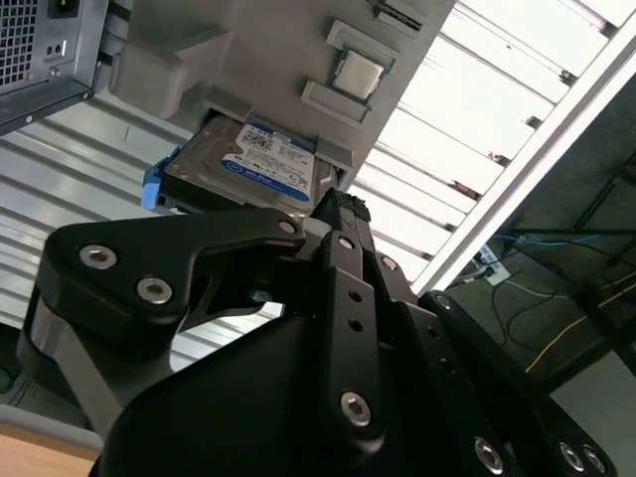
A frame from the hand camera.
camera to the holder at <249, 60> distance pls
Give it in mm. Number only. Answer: 313
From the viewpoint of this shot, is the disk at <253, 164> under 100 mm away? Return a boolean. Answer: false
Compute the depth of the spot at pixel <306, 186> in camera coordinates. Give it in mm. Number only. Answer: 267
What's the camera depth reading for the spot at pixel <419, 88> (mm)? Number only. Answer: 327
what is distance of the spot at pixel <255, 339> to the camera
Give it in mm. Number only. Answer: 78
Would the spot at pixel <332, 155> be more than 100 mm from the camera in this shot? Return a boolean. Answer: true
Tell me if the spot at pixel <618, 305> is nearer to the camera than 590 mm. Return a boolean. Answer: false
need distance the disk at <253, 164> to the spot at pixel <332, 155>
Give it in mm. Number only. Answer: 87
